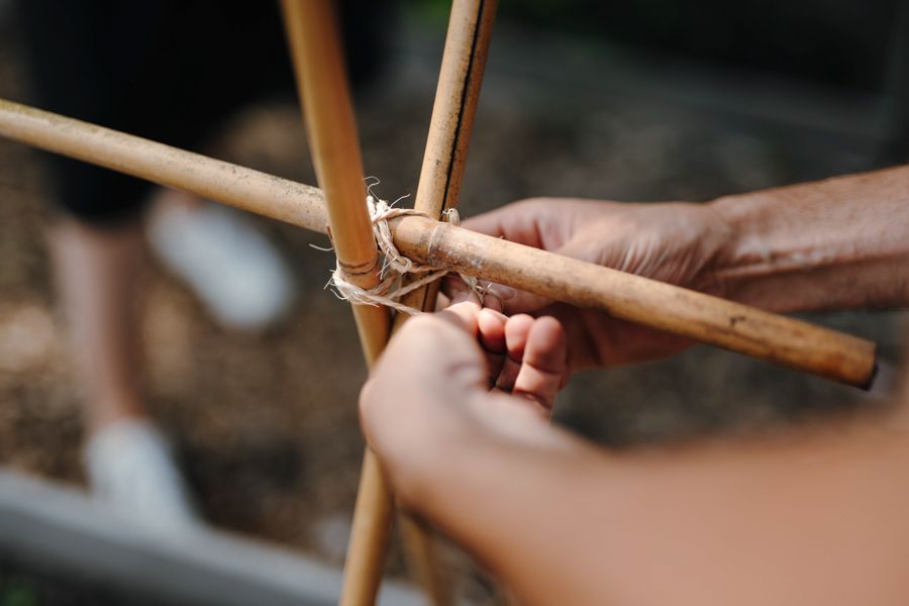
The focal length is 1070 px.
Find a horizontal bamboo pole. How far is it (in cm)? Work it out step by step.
Pixel: (640, 298)
Edges: (394, 229), (871, 367)
Size in pixels = √((871 − 394)² + (367 − 229)²) = 497 px
Real size ≈ 22.3 cm
Distance = focal length × real size / size in pixels = 1070 × 22.3 / 497 = 48.0 cm
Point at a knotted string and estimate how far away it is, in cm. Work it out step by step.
Pixel: (394, 263)
Edges: (349, 301), (455, 210)
Size in pixels = √((455 − 349)² + (301 − 210)²) = 140 px
Real size ≈ 6.7 cm
Distance = focal length × real size / size in pixels = 1070 × 6.7 / 140 = 51.2 cm
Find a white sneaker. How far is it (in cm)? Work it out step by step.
Pixel: (223, 263)
Edges: (156, 209), (285, 312)
Size in pixels = √((285 − 156)² + (312 − 209)²) = 165 px
Real size ≈ 18.8 cm
Distance = focal length × real size / size in pixels = 1070 × 18.8 / 165 = 121.9 cm
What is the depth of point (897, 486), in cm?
38.9
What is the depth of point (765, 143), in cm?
140.6
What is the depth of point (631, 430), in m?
1.07
